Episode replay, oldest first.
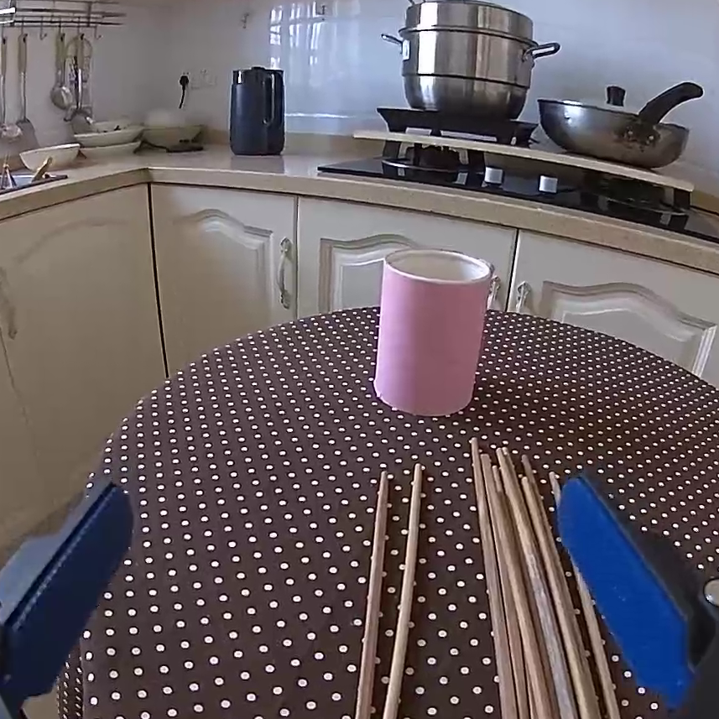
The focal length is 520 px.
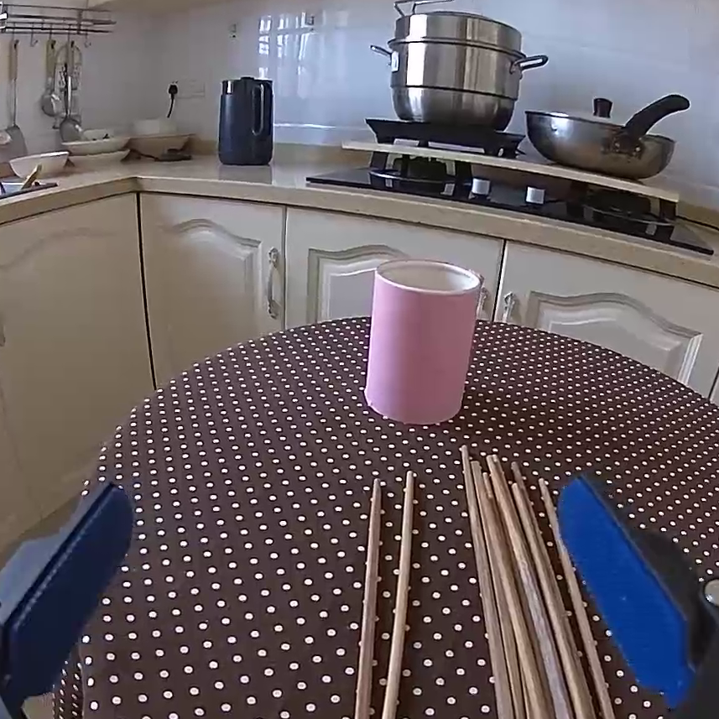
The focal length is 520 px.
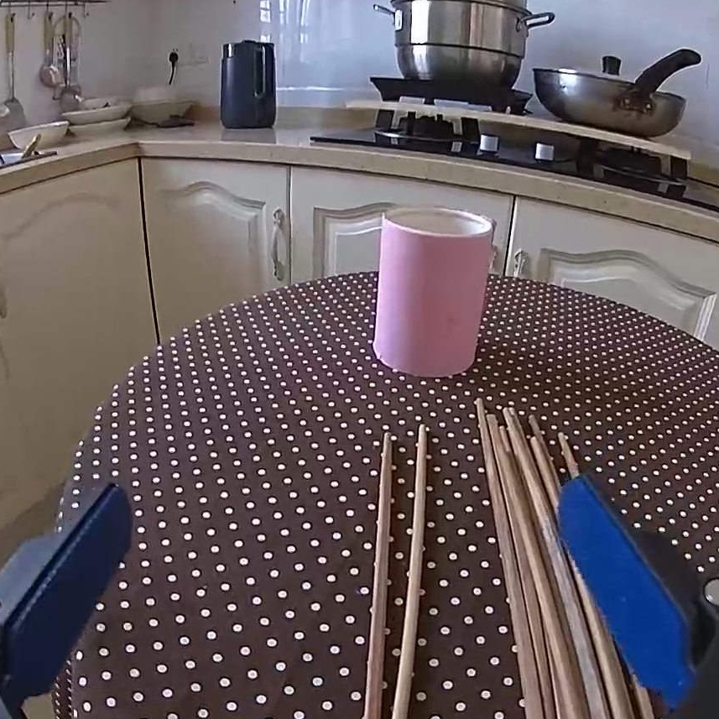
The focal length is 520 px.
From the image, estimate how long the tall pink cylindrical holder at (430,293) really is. Looks like 13.5 cm.
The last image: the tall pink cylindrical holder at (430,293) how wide Around 7.9 cm, I'd say.
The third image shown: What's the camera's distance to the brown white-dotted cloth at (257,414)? That's 33.3 cm.
